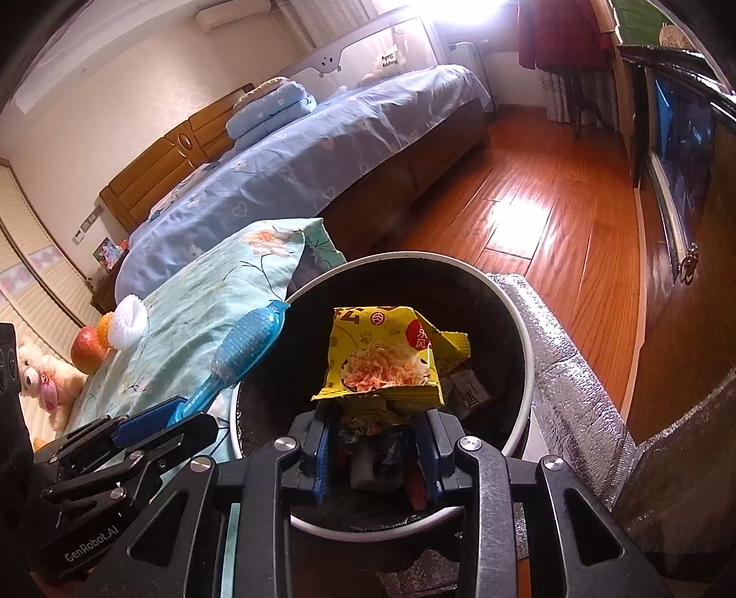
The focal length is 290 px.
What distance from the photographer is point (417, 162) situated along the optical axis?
998 mm

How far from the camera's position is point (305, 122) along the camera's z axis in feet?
2.365

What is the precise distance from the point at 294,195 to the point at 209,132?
7.305ft

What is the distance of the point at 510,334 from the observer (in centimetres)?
15.4

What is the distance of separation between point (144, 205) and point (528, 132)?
114.67 inches

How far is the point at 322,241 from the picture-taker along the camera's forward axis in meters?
0.441

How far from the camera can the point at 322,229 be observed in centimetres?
42.9

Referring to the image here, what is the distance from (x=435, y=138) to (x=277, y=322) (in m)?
1.151

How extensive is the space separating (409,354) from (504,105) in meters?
2.532

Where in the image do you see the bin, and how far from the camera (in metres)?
(483, 322), 0.193 metres

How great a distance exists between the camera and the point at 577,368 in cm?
30.5

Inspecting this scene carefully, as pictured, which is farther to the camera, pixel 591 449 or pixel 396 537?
pixel 591 449

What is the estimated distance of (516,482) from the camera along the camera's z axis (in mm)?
58

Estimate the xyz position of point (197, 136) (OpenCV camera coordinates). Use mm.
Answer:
(-1529, -1491, 1927)

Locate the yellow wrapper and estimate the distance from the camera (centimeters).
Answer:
(390, 355), 10.4 centimeters

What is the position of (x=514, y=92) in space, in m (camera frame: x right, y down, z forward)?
(1.118, -1.645, 1.579)

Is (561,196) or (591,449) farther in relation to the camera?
(561,196)

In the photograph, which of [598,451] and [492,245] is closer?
[598,451]

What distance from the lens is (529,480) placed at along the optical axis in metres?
0.058
